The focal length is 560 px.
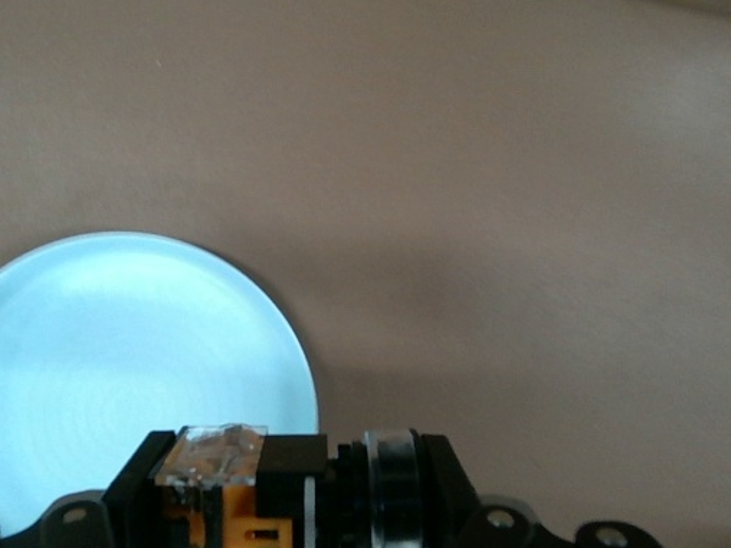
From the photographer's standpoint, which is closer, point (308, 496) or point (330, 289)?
point (308, 496)

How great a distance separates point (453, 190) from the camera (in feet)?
0.991

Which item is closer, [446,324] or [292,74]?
[292,74]

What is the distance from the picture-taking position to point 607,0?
310 mm

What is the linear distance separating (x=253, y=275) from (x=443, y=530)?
18.5 centimetres

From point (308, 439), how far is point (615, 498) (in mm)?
256

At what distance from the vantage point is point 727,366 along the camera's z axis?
13.33 inches

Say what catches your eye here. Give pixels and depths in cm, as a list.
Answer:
- blue plate [84, 344]: 26.9 cm
- orange switch [245, 514]: 13.1 cm

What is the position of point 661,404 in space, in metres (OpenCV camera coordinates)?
(0.171, 0.076, 0.333)

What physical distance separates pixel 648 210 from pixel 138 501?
0.994 ft

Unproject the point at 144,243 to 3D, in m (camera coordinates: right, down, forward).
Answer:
(-0.106, -0.014, 0.262)

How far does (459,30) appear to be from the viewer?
0.974ft

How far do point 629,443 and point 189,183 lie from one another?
0.286 meters

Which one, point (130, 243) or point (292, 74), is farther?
point (292, 74)

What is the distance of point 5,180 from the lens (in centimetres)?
26.1

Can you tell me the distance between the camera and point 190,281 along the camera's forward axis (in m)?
0.272

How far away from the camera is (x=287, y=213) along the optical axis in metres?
0.287

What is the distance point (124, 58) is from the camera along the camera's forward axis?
0.877 feet
